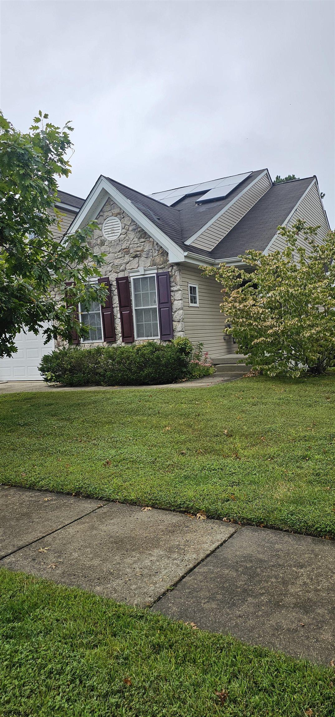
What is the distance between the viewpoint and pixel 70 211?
57.3 ft

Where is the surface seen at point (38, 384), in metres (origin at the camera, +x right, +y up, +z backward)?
(-3.94, -0.80, -14.45)

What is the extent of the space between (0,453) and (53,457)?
879 mm

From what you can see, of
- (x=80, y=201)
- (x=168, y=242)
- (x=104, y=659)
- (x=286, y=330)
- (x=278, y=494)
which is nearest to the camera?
(x=104, y=659)

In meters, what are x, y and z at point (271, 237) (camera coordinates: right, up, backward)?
(3.08, 3.58, -14.05)

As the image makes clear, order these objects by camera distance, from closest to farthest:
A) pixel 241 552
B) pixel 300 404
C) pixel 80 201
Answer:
pixel 241 552 < pixel 300 404 < pixel 80 201

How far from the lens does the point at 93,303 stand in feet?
43.2

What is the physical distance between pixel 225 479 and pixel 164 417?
2969mm

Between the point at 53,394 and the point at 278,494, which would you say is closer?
the point at 278,494

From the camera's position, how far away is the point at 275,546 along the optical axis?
312cm

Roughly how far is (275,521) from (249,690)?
1.62 meters

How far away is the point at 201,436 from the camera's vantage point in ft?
19.9

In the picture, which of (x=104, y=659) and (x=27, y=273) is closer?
(x=104, y=659)

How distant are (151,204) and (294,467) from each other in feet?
39.9

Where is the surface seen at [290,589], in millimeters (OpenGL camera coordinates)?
(666, -1258, -2574)

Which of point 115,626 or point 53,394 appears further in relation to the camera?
point 53,394

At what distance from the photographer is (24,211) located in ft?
23.7

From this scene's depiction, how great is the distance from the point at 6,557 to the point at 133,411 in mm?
4774

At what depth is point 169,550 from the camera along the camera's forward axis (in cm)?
314

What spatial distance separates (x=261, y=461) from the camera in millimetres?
4879

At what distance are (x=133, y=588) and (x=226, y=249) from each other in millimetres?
12667

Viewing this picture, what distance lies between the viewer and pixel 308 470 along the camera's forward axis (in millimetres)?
4461

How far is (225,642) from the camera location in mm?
2168
